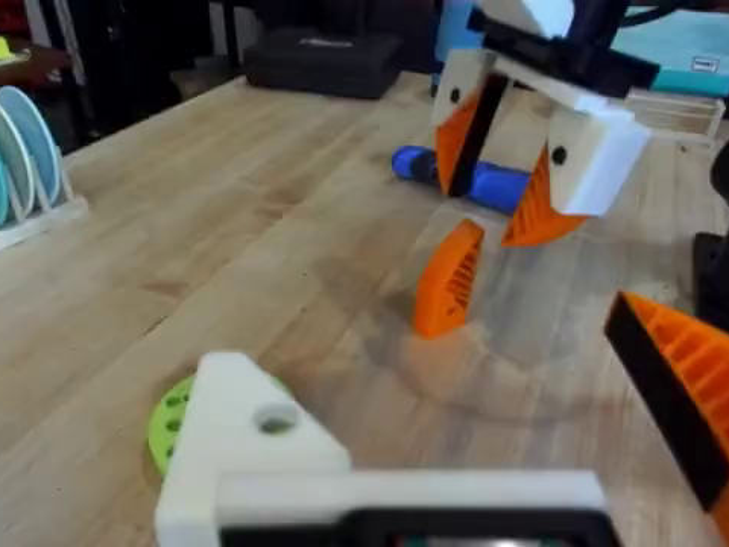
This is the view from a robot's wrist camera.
How far do you reckon the plain white holder at 18,233 is from point 453,429, in centimetres? Just the number. 43.4
How far do you reckon point 173,170 is from point 217,164, in centimetres? Just the number. 5.2
How far do you reckon point 602,433 is from point 415,260, in centimetres? Just the number. 21.8
How far do you reckon point 239,38 is from point 289,73, in centimetres? Just the number. 212.0
Which would the camera see as farther away: point 453,429 or the plain white holder at 18,233? plain white holder at 18,233
